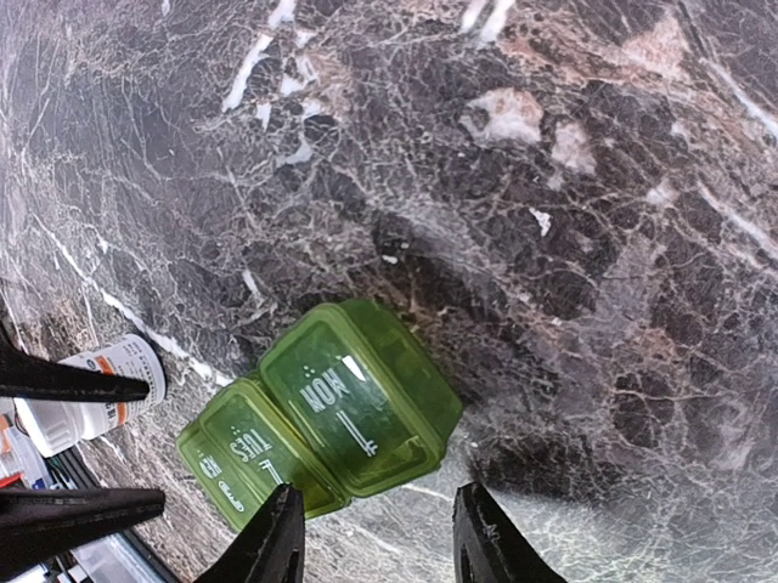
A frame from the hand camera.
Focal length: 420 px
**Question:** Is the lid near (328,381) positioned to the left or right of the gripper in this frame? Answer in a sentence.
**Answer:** The lateral correction needed for the lid near (328,381) is to the left.

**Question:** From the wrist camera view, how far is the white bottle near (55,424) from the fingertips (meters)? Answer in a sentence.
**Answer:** Measured at the fingertips, my distance to the white bottle near (55,424) is 0.111 meters.

